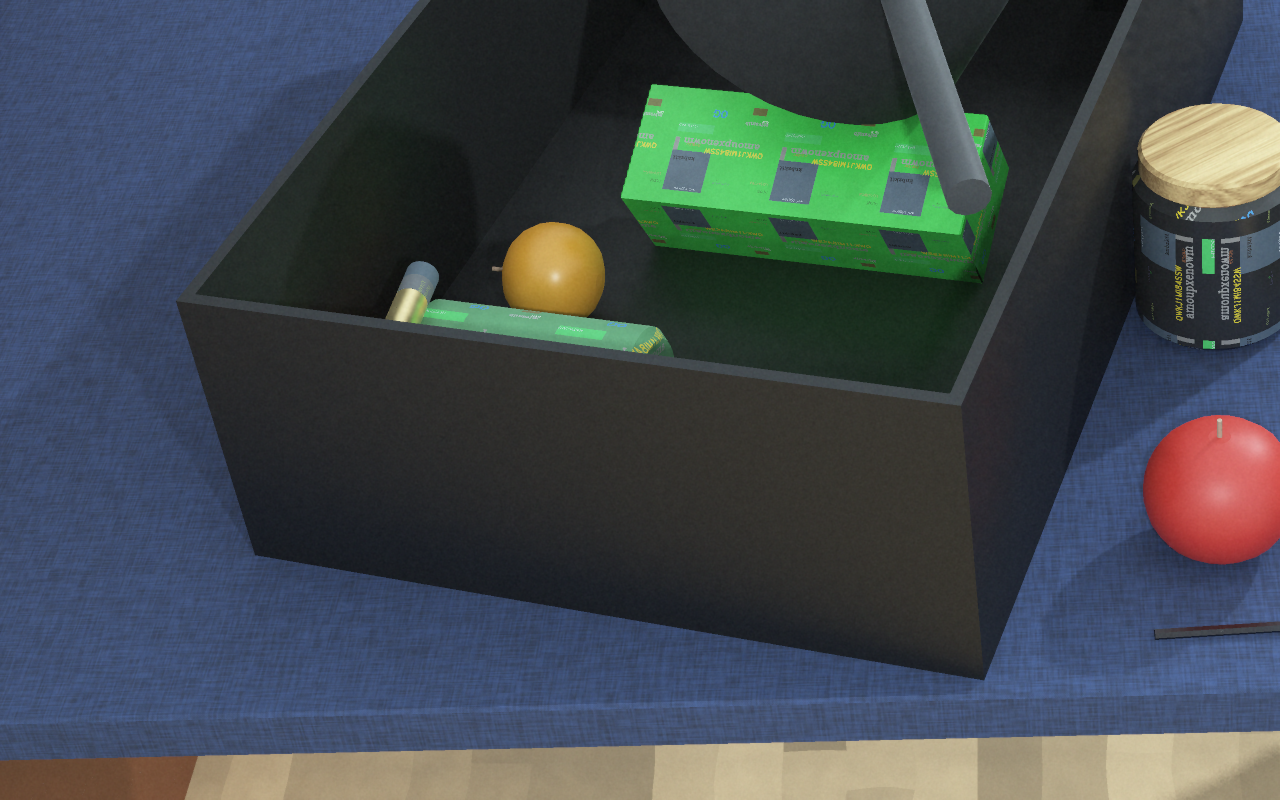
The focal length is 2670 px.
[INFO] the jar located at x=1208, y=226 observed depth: 1.38 m
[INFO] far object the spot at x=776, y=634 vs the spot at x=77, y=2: the spot at x=77, y=2
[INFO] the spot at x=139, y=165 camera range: 1.74 m
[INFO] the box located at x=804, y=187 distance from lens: 1.49 m
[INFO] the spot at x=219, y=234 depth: 1.66 m
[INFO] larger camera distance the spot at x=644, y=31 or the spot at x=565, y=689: the spot at x=644, y=31
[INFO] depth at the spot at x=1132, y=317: 1.47 m
